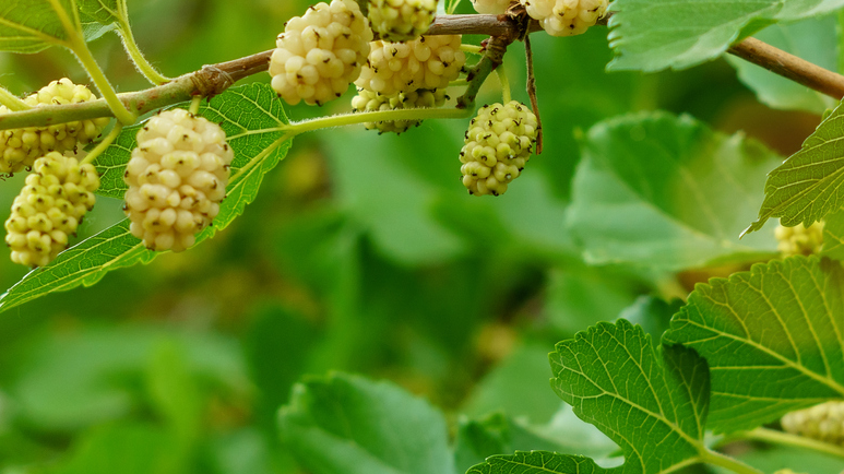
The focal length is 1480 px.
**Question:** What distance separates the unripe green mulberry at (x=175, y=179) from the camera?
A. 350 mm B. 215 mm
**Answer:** B.

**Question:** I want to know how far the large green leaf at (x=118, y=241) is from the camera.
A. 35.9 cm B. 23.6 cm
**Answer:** B.

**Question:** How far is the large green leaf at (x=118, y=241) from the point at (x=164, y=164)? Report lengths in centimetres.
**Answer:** 2.8 cm

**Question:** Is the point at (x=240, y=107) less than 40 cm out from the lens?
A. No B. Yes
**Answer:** B.

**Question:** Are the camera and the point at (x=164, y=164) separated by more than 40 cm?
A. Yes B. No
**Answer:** B.

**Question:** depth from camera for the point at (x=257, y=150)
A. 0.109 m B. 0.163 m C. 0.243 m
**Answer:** C.

